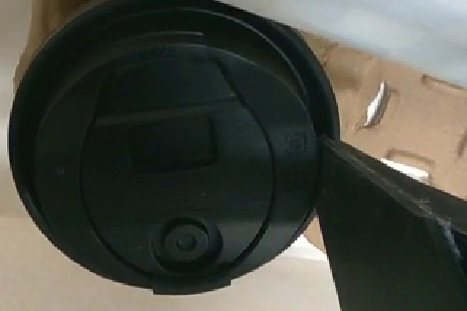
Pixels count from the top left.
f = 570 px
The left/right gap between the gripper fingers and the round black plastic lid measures 0.6 centimeters to the right.
